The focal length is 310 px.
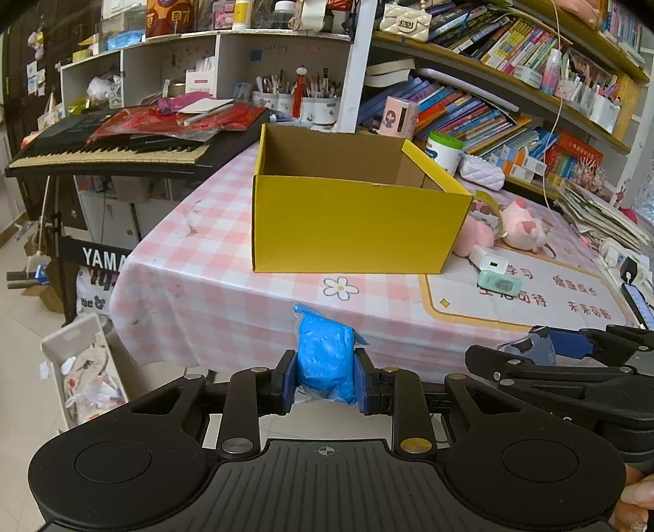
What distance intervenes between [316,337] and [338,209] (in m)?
0.178

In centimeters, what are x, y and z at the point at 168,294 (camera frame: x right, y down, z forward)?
(-19.5, 1.4, 33.8)

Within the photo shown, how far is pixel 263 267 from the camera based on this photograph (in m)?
0.330

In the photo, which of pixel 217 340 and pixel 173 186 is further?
pixel 173 186

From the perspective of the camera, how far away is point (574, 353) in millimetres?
152

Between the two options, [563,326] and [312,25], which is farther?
[312,25]

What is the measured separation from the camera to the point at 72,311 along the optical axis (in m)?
0.995

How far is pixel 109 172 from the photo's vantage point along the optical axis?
0.544m

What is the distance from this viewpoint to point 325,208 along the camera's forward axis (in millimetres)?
290

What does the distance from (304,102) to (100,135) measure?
61.3cm

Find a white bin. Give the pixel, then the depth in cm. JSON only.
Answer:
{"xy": [82, 368], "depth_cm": 81.7}

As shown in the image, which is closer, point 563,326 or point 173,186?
point 563,326

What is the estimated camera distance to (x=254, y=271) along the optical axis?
33.3cm

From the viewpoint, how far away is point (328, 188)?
0.904 feet

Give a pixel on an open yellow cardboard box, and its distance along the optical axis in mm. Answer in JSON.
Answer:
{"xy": [360, 221], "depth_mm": 307}

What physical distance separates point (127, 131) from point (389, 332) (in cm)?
70.7

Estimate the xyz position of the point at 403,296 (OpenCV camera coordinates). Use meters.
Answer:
(0.085, 0.015, 0.341)

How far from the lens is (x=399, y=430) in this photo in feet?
0.218

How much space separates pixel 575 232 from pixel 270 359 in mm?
858
